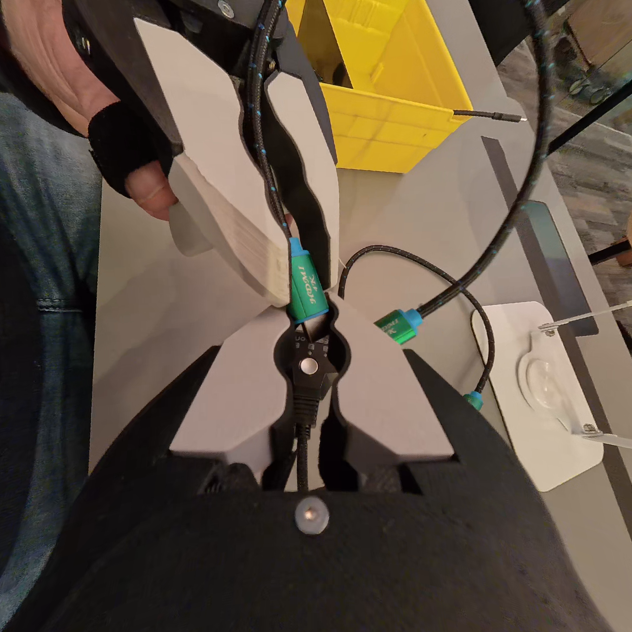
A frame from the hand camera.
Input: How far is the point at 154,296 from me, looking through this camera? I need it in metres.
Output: 0.241 metres
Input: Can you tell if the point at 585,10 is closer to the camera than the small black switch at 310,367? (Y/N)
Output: N
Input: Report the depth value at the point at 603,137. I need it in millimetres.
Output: 2757 millimetres
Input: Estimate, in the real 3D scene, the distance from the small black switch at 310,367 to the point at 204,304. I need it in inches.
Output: 4.4 inches
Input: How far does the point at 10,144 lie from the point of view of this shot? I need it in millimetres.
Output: 240 millimetres
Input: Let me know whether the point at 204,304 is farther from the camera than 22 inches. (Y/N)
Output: N
